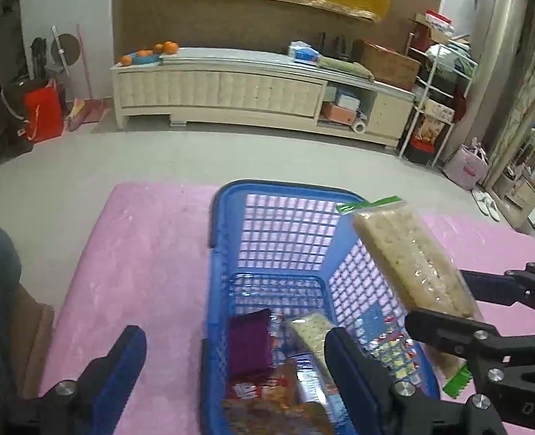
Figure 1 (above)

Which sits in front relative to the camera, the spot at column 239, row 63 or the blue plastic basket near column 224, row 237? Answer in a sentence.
It looks like the blue plastic basket near column 224, row 237 is nearer.
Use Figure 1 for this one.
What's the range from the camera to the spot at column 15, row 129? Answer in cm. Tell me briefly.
Maybe 110.4 cm.
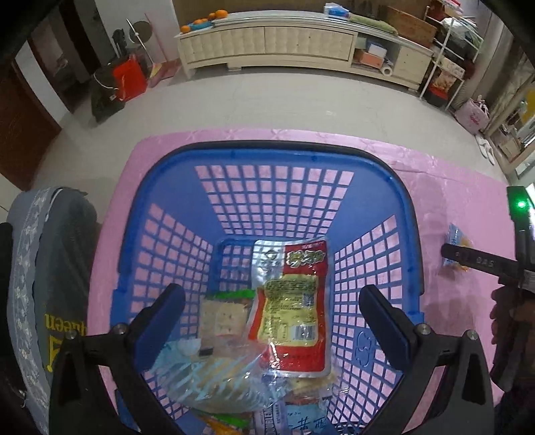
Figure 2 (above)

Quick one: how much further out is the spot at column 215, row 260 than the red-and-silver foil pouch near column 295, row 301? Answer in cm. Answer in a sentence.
The spot at column 215, row 260 is farther by 4.0 cm.
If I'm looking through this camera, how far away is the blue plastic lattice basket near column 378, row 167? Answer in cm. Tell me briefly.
Maybe 11.4 cm.
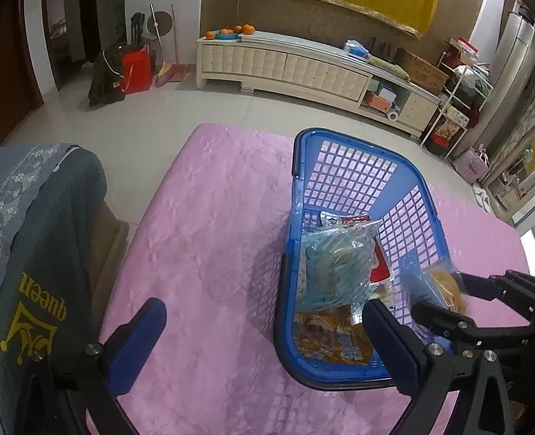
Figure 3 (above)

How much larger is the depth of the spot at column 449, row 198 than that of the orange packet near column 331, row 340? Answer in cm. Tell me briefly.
Looks like 26.2 cm.
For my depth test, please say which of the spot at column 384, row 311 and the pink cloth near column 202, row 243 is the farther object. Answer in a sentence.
The farther one is the pink cloth near column 202, row 243.
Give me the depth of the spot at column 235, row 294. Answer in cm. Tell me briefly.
25.7 cm.
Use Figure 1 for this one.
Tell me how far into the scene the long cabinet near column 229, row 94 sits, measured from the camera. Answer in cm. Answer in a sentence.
It's about 143.4 cm away.
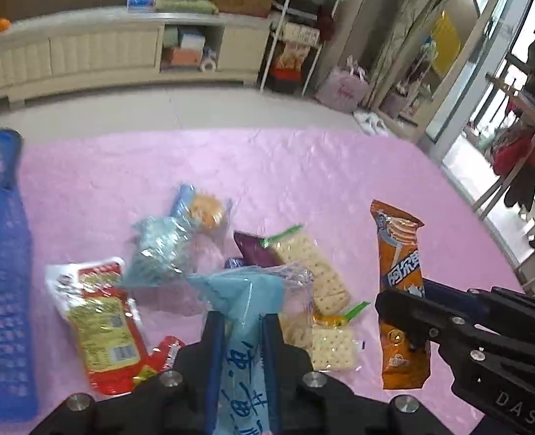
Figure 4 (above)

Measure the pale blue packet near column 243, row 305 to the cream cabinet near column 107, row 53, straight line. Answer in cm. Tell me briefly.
Straight line: 153.2 cm.
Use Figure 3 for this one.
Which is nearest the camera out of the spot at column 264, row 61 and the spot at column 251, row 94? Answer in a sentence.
It looks like the spot at column 264, row 61 is nearer.
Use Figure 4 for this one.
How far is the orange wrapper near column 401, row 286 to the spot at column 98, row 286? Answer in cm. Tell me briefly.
Roughly 26.1 cm in a straight line.
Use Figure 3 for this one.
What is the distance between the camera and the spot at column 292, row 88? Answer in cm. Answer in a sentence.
The spot at column 292, row 88 sits about 135.4 cm away.
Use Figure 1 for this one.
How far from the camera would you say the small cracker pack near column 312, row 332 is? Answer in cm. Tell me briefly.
About 28.9 cm.
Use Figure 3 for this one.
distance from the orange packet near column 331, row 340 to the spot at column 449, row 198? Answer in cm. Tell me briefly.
roughly 50.6 cm
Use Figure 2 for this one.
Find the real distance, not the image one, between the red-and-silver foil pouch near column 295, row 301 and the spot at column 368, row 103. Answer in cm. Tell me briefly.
122.9 cm or so.
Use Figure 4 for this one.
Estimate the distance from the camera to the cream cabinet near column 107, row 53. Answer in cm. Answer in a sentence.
I'd say 115.8 cm.
